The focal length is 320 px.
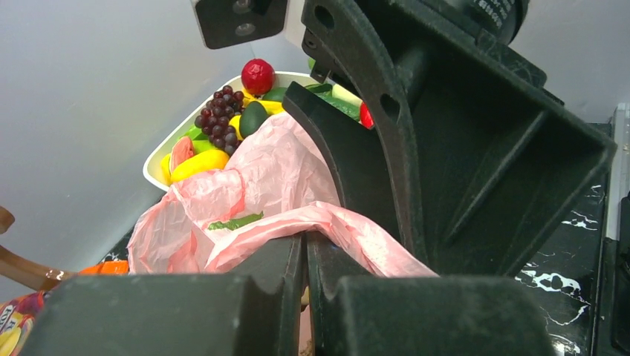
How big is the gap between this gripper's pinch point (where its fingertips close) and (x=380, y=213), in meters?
0.04

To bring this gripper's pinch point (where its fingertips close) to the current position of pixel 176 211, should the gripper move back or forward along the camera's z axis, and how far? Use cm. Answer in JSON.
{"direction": "forward", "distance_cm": 2.0}

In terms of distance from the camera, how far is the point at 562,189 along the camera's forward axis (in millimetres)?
97

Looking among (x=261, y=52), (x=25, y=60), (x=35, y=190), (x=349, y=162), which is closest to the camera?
(x=349, y=162)

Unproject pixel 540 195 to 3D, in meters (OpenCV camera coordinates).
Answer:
(0.074, 0.005, 0.102)

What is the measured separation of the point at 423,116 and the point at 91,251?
0.70 m

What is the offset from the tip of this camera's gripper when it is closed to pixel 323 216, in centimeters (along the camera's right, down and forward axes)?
(0.7, -0.6, -4.3)

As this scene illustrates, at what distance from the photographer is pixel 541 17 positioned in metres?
0.47

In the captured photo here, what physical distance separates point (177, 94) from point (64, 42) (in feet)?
0.71

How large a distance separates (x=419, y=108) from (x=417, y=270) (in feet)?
0.16

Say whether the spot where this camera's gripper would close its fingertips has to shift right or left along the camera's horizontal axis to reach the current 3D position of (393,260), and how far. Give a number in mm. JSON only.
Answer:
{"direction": "right", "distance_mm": 27}

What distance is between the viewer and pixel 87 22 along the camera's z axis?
1.729 ft

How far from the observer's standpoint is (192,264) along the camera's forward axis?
0.542 ft

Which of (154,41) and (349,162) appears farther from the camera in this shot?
(154,41)

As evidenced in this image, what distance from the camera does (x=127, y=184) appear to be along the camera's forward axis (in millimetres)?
645

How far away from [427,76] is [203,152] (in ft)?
1.67

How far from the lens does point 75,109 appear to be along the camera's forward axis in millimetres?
541

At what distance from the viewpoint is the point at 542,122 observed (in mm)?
92

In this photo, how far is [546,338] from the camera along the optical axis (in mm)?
30

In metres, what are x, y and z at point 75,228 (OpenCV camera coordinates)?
(-0.428, 0.086, 0.581)

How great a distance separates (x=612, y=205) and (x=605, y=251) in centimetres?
7.3

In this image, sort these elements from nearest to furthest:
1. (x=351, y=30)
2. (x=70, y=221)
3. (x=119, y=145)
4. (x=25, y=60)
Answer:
(x=351, y=30) → (x=25, y=60) → (x=70, y=221) → (x=119, y=145)

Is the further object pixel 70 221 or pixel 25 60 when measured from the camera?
pixel 70 221

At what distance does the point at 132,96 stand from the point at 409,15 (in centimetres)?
65.4

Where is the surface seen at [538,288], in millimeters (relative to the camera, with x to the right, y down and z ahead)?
(267, 125, 369)

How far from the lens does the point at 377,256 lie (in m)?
0.10

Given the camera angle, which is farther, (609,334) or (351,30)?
(609,334)
